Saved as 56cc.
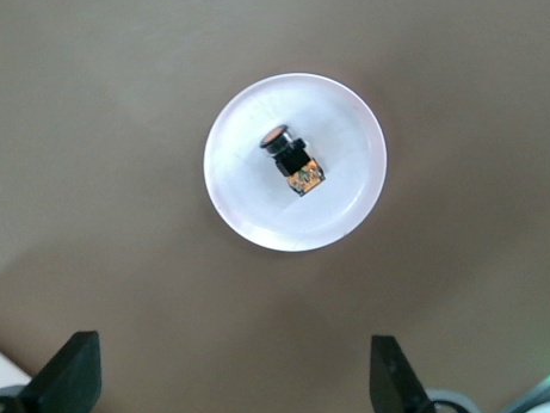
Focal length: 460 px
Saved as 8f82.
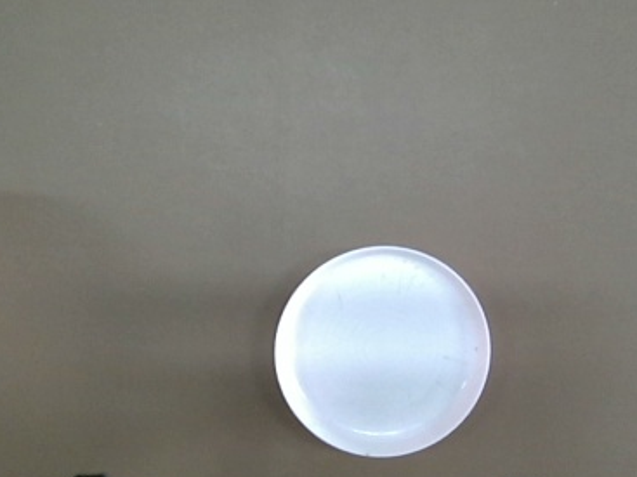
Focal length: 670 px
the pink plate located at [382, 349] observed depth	0.59 m.
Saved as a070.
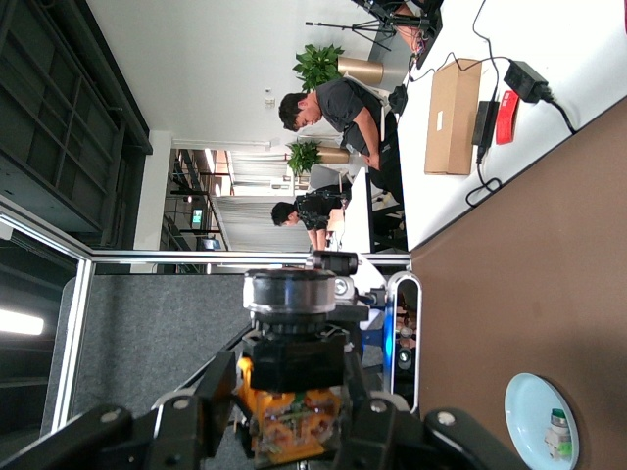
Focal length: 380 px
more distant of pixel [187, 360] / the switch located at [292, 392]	Pixel [187, 360].
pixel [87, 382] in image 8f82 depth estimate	0.60 m.
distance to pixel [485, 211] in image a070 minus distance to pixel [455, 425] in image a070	0.83 m.
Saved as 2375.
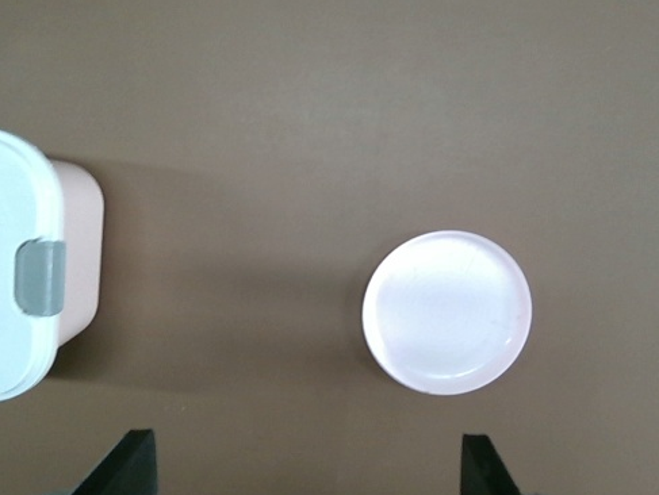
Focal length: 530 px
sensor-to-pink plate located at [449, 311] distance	0.59 m.
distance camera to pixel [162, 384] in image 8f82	0.60 m.
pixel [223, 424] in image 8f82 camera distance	0.60 m.
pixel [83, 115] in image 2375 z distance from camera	0.59 m.
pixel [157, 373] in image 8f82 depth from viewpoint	0.60 m.
